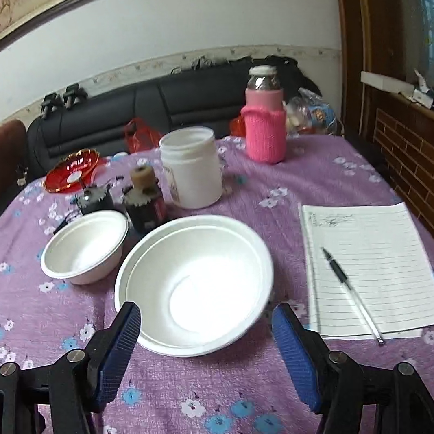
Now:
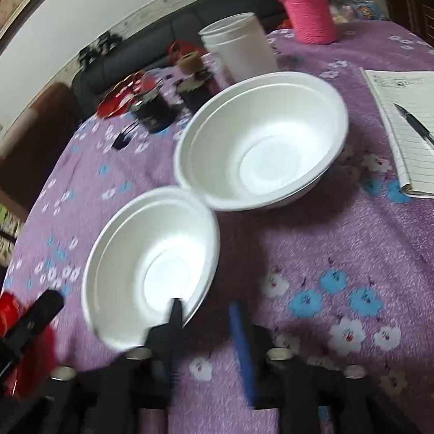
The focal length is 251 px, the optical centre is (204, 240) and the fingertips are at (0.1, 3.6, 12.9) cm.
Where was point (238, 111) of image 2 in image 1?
[176, 247]
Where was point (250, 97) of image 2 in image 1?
[188, 235]
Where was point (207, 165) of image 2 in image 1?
[140, 296]
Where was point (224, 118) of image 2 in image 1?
[162, 251]
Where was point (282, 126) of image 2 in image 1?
[212, 267]
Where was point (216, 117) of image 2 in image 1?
[155, 250]
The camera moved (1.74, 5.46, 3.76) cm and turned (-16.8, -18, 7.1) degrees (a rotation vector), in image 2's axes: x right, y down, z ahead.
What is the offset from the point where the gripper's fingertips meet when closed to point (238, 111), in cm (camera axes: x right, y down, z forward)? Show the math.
Same point in image 1: (176, 247)
Lens distortion: too large to triangulate
Depth ≈ 22.9 cm
Right of the camera ≈ 3.5 cm
Down from the camera ≈ -13.2 cm
From the fingertips = (right, down, depth) − fingertips = (3.5, -13.2, 22.9) − (0.1, 3.6, 12.9) = (3.4, -16.8, 10.0) cm
Between the fingers? no
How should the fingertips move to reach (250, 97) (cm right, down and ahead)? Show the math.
Same point in image 1: (188, 235)
Lens distortion: too large to triangulate
Depth ≈ 21.9 cm
Right of the camera ≈ 4.6 cm
Down from the camera ≈ -14.4 cm
From the fingertips = (right, down, depth) − fingertips = (4.6, -14.4, 21.9) − (0.1, 3.6, 12.9) = (4.5, -18.0, 9.0) cm
Between the fingers? no
